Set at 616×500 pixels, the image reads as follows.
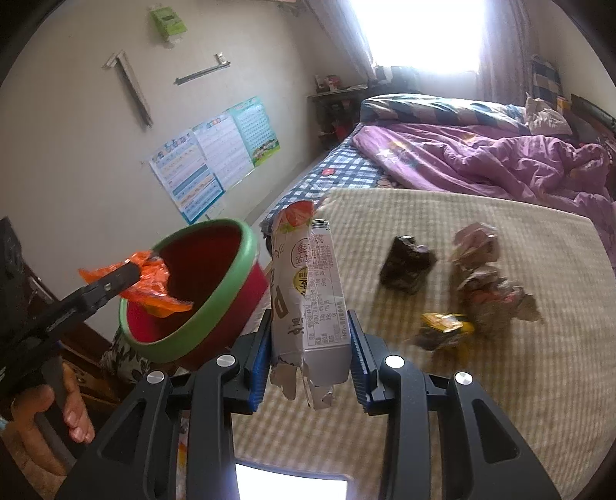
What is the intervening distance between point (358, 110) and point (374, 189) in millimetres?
2577

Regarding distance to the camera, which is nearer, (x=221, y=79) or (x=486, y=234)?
(x=486, y=234)

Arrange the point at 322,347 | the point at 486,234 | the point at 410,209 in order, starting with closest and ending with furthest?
1. the point at 322,347
2. the point at 486,234
3. the point at 410,209

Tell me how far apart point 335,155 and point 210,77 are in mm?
1145

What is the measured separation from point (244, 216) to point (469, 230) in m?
1.849

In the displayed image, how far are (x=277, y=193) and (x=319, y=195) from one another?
122.5 cm

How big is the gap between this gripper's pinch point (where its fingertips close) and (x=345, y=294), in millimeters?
136

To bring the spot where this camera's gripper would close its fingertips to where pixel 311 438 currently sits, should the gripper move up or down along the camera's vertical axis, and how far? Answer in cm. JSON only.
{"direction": "down", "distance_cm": 11.8}

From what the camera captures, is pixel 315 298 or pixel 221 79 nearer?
pixel 315 298

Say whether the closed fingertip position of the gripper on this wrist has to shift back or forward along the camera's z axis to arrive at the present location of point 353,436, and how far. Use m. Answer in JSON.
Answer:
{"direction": "forward", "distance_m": 0.025}

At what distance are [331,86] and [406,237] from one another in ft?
9.450

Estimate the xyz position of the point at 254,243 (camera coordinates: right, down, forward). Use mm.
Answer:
(-66, -20, 284)

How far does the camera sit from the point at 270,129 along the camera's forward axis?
192.3cm

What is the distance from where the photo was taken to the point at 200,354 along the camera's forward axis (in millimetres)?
231

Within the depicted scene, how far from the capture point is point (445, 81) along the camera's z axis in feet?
5.477

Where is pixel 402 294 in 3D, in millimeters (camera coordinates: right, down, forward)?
(99, 36, 237)

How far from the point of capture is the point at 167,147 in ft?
3.903

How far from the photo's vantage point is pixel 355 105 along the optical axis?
2.295 meters

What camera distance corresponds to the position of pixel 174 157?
1.255 m

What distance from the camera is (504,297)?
148 millimetres

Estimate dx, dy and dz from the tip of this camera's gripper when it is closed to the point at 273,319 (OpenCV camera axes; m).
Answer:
(-0.016, -0.012, -0.033)

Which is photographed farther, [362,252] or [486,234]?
[362,252]

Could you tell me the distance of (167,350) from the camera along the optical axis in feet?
0.672

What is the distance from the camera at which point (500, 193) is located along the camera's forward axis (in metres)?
0.663

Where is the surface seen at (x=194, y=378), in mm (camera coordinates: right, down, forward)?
(-40, 41, 68)

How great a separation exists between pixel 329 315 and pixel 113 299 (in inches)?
60.28

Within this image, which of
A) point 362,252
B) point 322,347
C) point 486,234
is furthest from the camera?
point 362,252
